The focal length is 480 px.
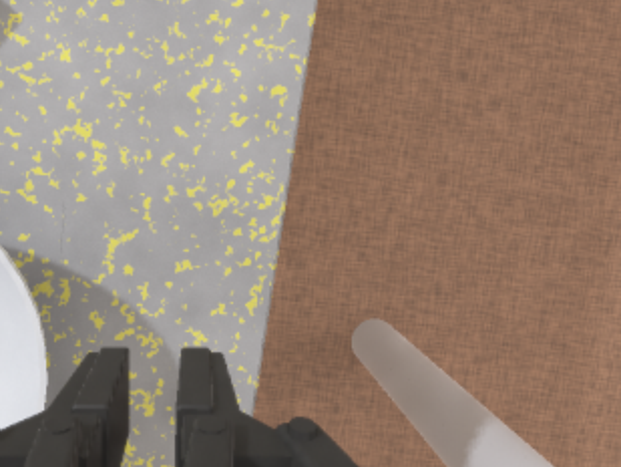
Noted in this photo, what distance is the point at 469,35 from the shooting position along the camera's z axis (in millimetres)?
980

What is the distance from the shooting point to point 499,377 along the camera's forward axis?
3.656ft

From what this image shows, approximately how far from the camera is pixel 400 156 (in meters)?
0.987

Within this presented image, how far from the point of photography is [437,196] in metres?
1.018

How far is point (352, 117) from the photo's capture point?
0.950 meters

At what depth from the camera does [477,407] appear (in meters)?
0.716

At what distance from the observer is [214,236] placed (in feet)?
0.925

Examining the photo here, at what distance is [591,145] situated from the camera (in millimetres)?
1079
